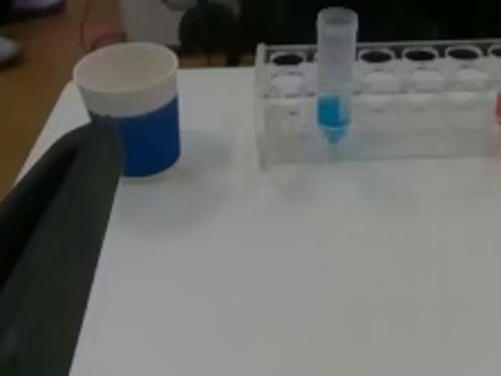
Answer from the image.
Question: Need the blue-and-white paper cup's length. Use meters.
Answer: 0.104 metres

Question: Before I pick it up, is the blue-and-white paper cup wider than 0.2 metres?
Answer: no

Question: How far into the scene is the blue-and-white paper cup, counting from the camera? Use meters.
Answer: 0.562 metres

